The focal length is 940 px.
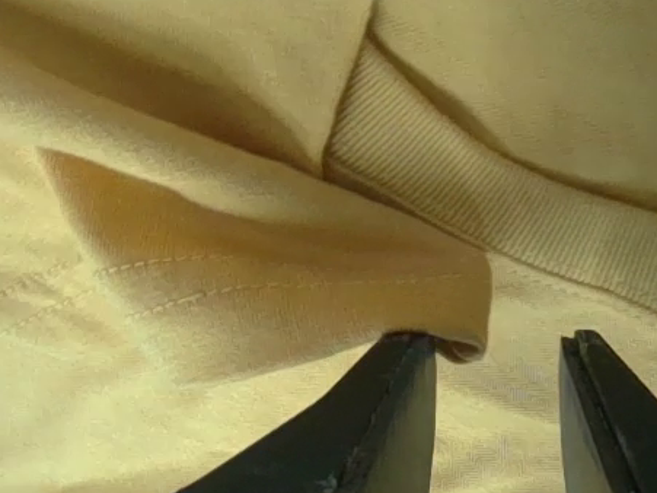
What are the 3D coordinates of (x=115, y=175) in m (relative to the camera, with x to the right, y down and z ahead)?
(-0.031, -0.011, 0.148)

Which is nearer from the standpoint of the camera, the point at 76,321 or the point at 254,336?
the point at 254,336

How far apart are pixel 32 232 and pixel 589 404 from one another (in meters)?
0.117

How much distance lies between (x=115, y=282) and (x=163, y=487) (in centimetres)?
12.6

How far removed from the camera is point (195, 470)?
0.816 feet

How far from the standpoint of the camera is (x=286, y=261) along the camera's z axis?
0.147 meters

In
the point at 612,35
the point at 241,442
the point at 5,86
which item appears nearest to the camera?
the point at 612,35

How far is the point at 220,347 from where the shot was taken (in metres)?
0.152

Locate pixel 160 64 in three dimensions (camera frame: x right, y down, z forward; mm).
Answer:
(-23, -26, 142)

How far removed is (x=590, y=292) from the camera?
5.86 inches

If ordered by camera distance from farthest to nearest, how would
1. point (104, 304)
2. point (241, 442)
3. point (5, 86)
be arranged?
point (241, 442) > point (104, 304) > point (5, 86)

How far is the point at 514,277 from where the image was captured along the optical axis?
156 mm

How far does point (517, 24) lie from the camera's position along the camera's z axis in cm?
12.4

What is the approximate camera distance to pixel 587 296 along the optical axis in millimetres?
151

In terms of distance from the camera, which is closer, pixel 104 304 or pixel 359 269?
pixel 359 269

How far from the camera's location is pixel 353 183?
5.96 inches

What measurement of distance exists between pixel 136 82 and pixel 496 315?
0.071 m

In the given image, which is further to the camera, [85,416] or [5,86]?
[85,416]

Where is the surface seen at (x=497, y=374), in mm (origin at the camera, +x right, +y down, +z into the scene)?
(32, 24, 175)

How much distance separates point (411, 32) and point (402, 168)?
2.4 cm

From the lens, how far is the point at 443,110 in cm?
13.9

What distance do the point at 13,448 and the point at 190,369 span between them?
5.70 inches
